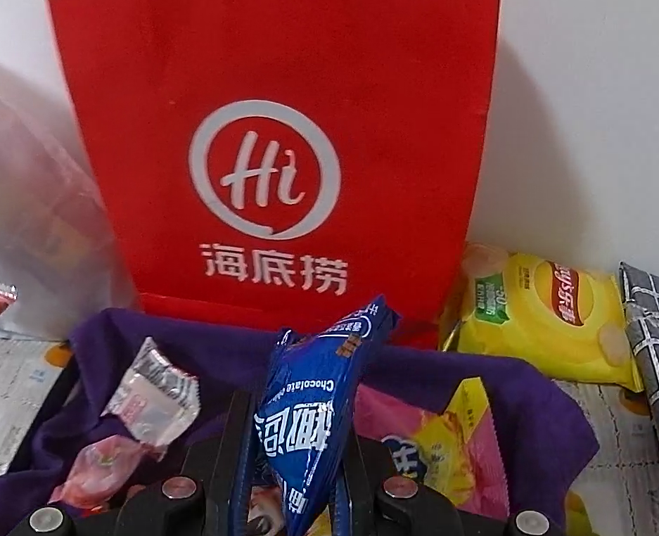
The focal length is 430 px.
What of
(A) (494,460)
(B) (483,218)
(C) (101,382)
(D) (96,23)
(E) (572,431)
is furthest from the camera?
(B) (483,218)

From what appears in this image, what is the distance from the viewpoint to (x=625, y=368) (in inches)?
11.07

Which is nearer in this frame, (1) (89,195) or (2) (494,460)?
(2) (494,460)

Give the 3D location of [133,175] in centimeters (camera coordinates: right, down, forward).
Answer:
(-11.6, -5.7, 23.6)

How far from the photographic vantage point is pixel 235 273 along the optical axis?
0.899 ft

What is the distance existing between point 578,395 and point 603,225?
0.528 ft

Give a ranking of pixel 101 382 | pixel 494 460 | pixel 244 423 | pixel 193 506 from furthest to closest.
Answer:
pixel 101 382 > pixel 494 460 > pixel 244 423 > pixel 193 506

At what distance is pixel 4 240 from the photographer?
0.240m

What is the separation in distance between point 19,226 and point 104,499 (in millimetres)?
195

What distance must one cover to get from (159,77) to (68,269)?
6.91 inches

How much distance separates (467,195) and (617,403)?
0.750 feet

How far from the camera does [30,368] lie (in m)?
0.296

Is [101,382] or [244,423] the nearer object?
[244,423]

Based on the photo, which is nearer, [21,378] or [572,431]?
[572,431]

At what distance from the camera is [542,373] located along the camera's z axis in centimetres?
28.8

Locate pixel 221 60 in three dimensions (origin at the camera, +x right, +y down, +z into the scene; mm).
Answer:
(-49, -100, 186)

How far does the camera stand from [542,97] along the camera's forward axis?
0.292 meters

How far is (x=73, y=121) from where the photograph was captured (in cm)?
33.6

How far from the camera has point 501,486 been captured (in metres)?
0.211

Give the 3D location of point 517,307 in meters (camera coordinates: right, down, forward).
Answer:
(0.141, 0.027, 0.301)

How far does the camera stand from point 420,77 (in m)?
0.177

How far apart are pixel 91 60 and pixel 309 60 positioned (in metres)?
0.118

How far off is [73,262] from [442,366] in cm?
28.0
